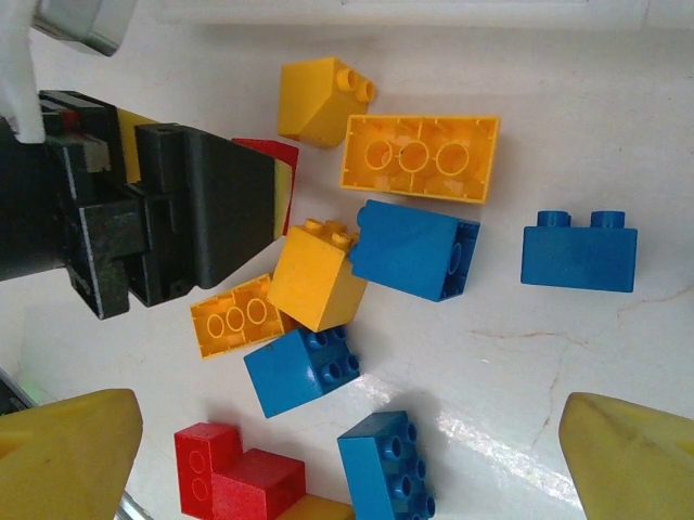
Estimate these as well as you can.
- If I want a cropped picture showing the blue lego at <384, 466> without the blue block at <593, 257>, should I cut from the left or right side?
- right
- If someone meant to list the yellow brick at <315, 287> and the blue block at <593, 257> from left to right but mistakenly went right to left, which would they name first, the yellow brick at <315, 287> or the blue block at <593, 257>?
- the blue block
